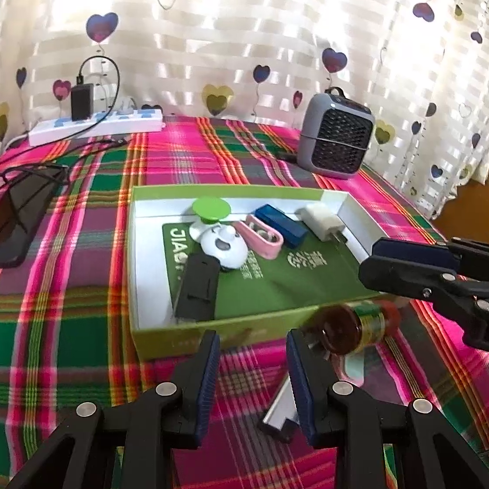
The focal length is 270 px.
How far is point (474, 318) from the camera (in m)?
0.079
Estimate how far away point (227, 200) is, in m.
0.255
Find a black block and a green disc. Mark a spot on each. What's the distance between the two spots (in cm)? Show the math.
Black block: at (199, 292), depth ≈ 16.7 cm
Green disc: at (212, 209), depth ≈ 21.7 cm
Gap across the image ≈ 6.4 cm
Depth gap = 21.7 - 16.7 = 5.0 cm
Straight-line distance = sqrt(gap across the image^2 + depth gap^2) = sqrt(6.4^2 + 5.0^2) = 8.1 cm
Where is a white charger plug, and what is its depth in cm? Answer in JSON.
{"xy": [323, 227], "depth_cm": 26.1}
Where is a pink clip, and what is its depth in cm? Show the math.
Position in the image: (262, 240)
Edges: (233, 222), (280, 250)
Span in pixels = sqrt((280 - 233)^2 + (250 - 222)^2) = 55 px
Actual span ≈ 5.0 cm
Distance = focal length * actual span / span in pixels = 270 * 5.0 / 55 = 24.5 cm
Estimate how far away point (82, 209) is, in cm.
22.9
